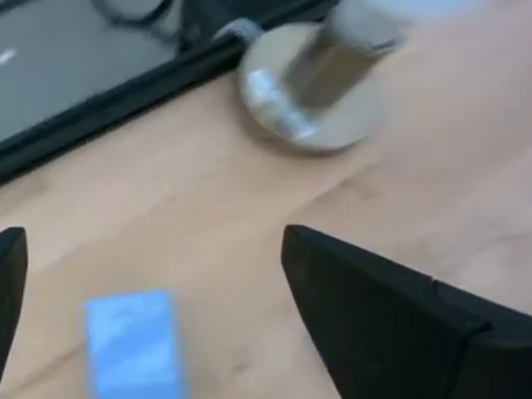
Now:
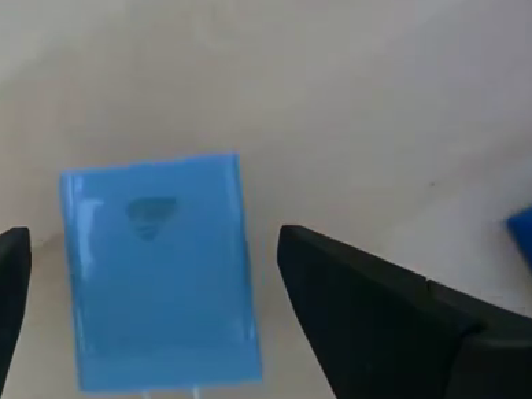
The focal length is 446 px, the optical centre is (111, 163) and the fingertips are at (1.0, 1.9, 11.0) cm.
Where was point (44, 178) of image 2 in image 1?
[73, 312]
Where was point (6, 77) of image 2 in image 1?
[55, 260]
